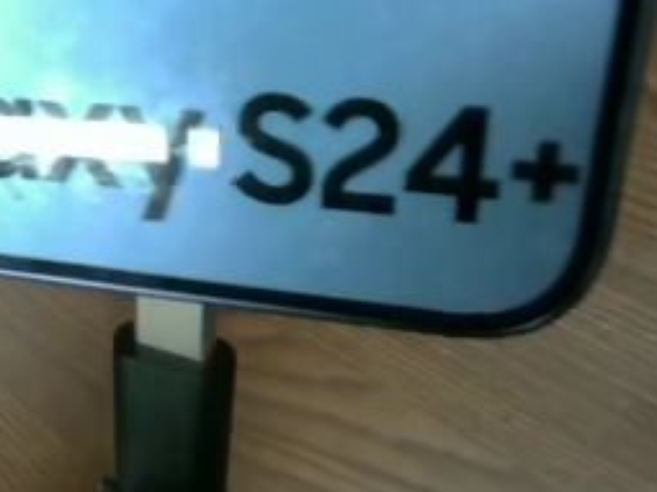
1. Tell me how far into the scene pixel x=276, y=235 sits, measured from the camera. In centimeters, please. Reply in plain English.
The camera is 6.6 cm from pixel x=276, y=235.
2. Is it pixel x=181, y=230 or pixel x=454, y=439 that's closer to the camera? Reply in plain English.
Pixel x=181, y=230 is nearer the lens.
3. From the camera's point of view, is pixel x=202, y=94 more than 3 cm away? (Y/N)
Y
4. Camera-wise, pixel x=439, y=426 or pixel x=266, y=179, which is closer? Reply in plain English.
That's pixel x=266, y=179.
